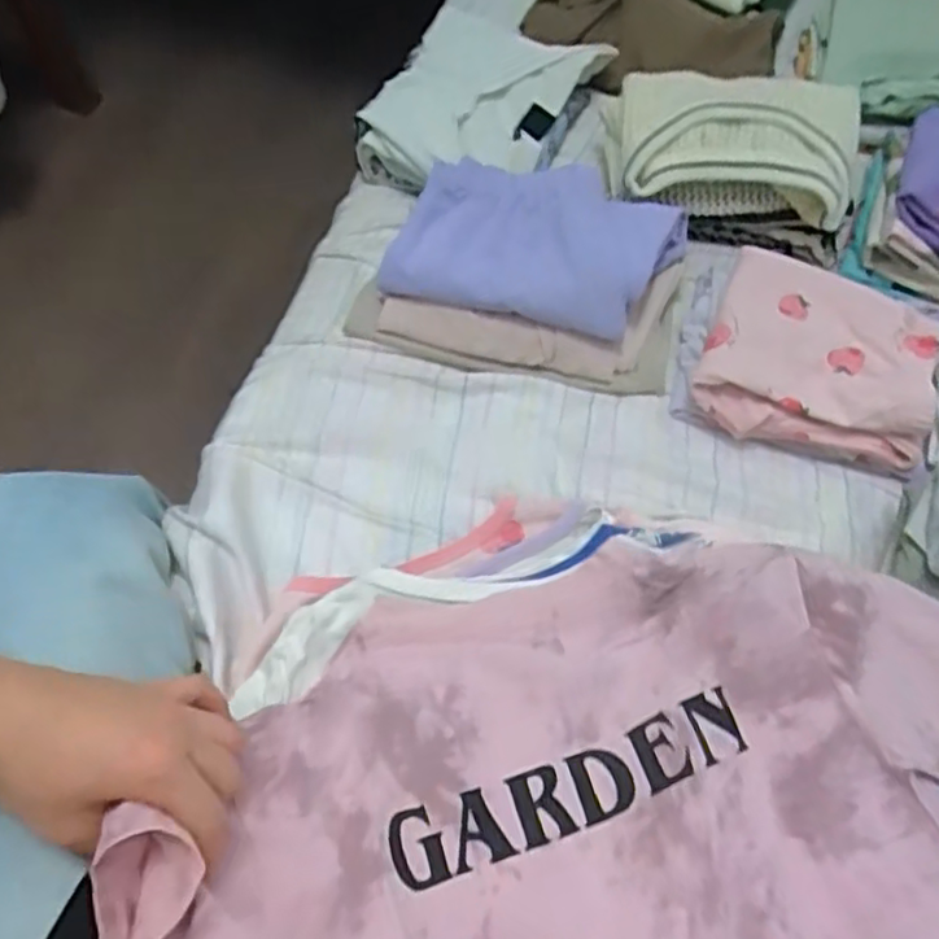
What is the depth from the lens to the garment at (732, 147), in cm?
68.3
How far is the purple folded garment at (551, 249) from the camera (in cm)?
63.8
